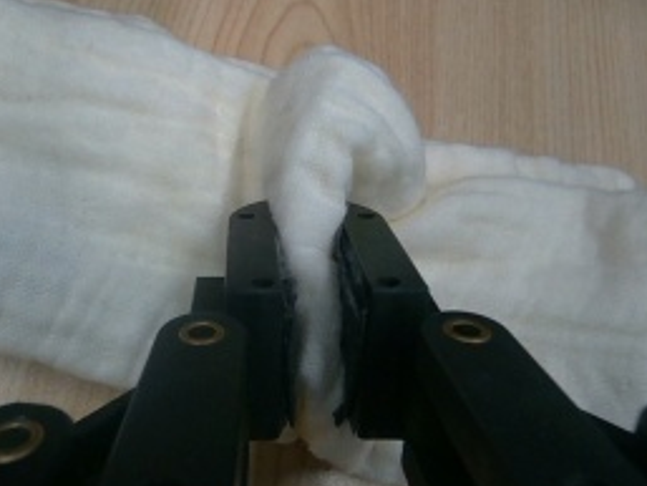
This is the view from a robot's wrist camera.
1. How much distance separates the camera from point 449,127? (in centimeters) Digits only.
14.0
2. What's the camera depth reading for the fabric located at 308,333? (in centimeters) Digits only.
8.9
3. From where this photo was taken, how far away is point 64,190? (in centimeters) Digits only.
9.2
